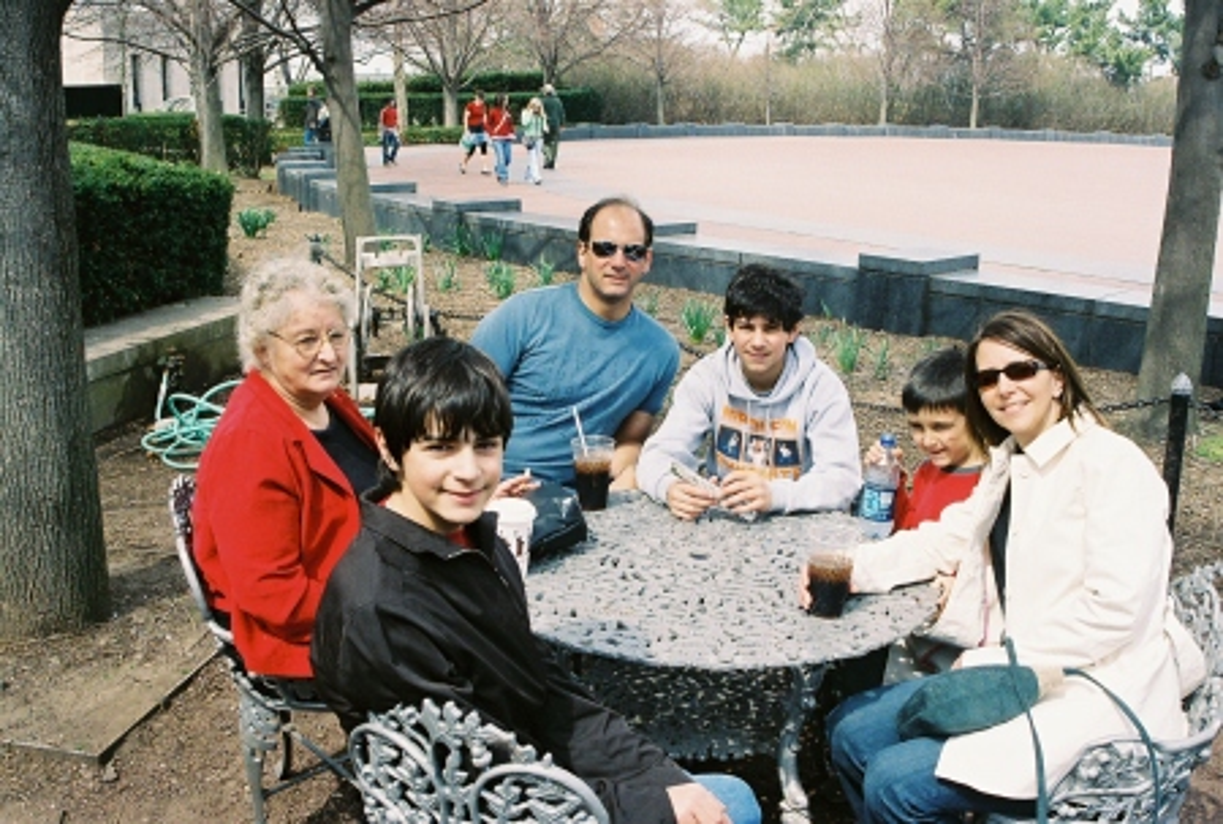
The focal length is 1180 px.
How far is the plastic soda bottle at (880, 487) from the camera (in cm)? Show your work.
Edge pixels: (887, 432), (874, 523)
Real size ≈ 23.2 cm
Size in the image = √((887 - 874)² + (523 - 432)²) = 92 px
Depth = focal length · real size / size in the image = 1180 · 23.2 / 92 = 297.6 cm
